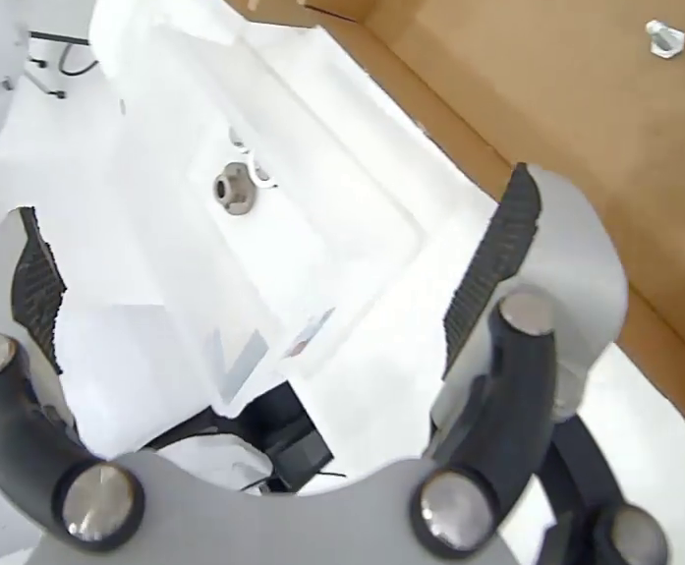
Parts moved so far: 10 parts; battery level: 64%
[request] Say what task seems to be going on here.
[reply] The robot seems to be sorting or moving small metal parts between containers.
[request] What's the distance to the spot at <54, 524> from the camera position, in cm?
[reply] 5.9 centimetres.
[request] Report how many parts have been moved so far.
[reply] 10 parts have been moved so far.
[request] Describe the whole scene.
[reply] A gripper with dark ridged pads is positioned over a translucent plastic bin holding a round metal part and some pale ring-like pieces. A brown cardboard box with a shiny metal piece in it sits to the right. The surface around them is mostly white, with some black items near the bottom.
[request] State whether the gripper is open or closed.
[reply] The gripper is open.
[request] Let me know the depth of the spot at <441, 337>. In cm, please.
[reply] 35.9 centimetres.
[request] Find the depth of the spot at <58, 85>. In cm, please.
[reply] 240.2 centimetres.
[request] Guess how far the metal flanged nut near <230, 192> is from the lens. In cm, please.
[reply] 45.8 centimetres.
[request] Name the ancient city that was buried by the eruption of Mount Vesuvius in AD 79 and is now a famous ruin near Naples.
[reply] The city is Pompeii.
